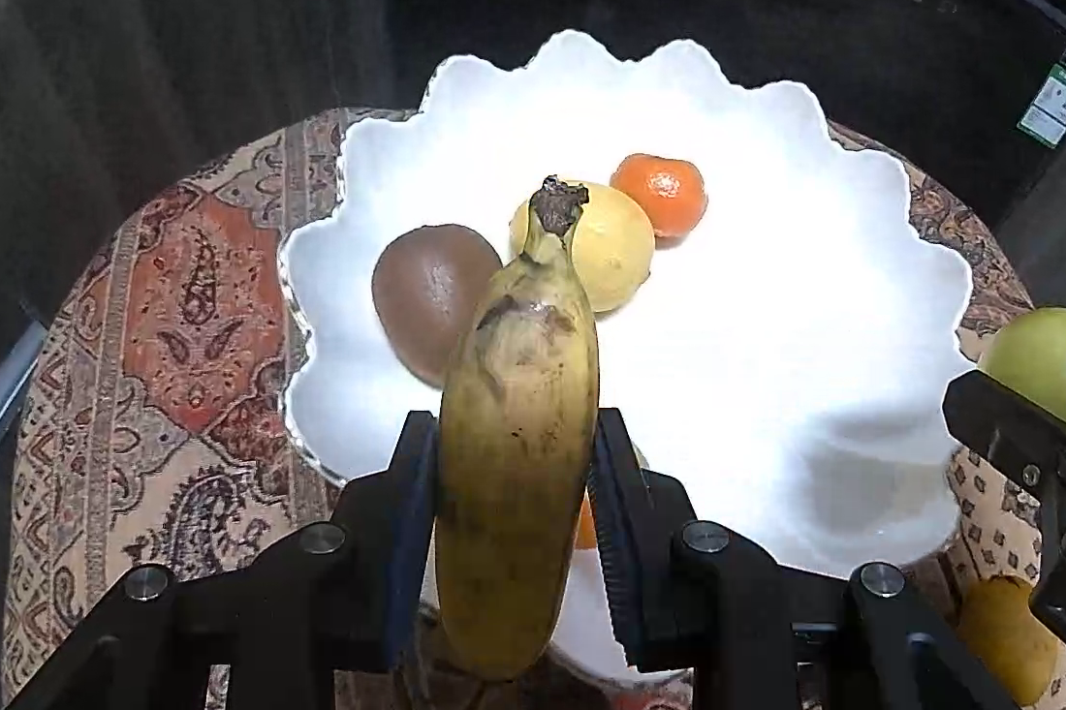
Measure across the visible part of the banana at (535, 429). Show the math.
True size ≈ 2.8 cm
Opposite edges: (440, 416), (592, 438)
Apparent size = √((592 - 440)² + (438 - 416)²) = 154 px
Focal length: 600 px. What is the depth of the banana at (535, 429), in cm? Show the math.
Depth = focal length · true size / apparent size = 600 · 2.8 / 154 = 10.9 cm
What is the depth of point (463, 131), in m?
0.274
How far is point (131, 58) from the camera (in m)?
0.318
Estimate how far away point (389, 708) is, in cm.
17.3
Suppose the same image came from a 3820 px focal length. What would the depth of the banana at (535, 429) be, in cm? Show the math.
Depth = focal length · true size / apparent size = 3820 · 2.8 / 154 = 69.5 cm
